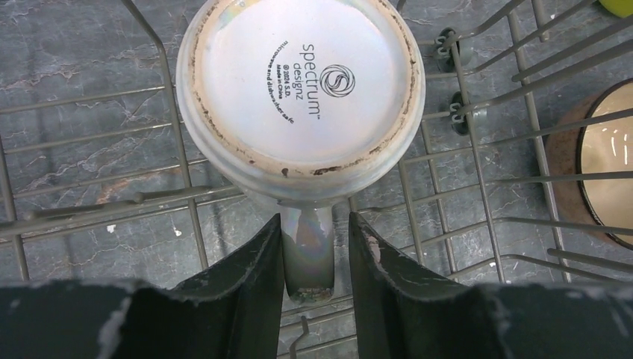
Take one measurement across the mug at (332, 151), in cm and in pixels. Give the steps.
Real size ~ 6.6 cm
Endpoints: (201, 151), (404, 151)
Size in pixels = 404 - 201 = 203 px
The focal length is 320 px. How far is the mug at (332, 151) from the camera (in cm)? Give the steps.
Distance = focal length * real size / size in pixels = 320 * 6.6 / 203 = 10.4 cm
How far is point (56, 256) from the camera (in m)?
0.234
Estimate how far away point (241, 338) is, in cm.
6.5
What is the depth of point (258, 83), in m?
0.104
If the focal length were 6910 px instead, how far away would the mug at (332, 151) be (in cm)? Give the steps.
Distance = focal length * real size / size in pixels = 6910 * 6.6 / 203 = 224.7 cm
